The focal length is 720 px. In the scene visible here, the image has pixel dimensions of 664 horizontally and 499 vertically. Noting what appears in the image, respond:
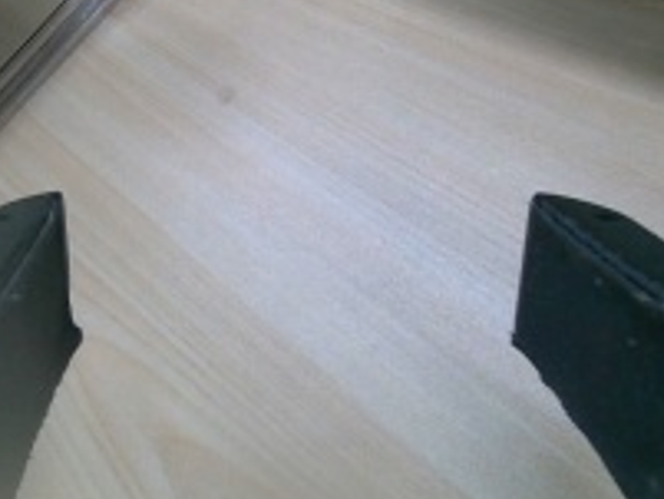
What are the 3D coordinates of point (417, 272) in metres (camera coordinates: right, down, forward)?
(0.019, 0.005, 0.168)

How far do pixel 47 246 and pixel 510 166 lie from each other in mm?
116

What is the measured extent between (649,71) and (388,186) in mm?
64

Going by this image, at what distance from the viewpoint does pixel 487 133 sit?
17.7 centimetres

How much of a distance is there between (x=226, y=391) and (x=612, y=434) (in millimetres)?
100

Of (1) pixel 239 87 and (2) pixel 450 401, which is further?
(1) pixel 239 87

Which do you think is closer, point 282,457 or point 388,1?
point 282,457

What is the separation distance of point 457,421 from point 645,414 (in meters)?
0.074

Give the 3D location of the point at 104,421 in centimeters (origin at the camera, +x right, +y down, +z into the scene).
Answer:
(-5.7, 4.3, 17.6)

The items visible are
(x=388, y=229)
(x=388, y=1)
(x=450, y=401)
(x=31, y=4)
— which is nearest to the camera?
(x=450, y=401)

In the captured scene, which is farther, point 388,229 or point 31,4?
point 31,4

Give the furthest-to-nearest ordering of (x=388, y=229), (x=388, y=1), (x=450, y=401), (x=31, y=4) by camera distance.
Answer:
(x=31, y=4) > (x=388, y=1) > (x=388, y=229) > (x=450, y=401)

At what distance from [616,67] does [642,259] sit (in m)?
0.105

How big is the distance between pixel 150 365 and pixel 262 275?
0.118 ft

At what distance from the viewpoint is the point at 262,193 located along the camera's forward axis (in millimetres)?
190

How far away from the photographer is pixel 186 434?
0.551 feet

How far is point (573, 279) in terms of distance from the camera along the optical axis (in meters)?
0.093

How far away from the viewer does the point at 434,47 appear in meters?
0.193

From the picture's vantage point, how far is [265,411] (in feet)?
0.540

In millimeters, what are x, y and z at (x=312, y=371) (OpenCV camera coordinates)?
(-5, 27, 166)

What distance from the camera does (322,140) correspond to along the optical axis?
0.628 ft

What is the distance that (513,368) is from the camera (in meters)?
0.153

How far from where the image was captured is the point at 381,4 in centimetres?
20.5
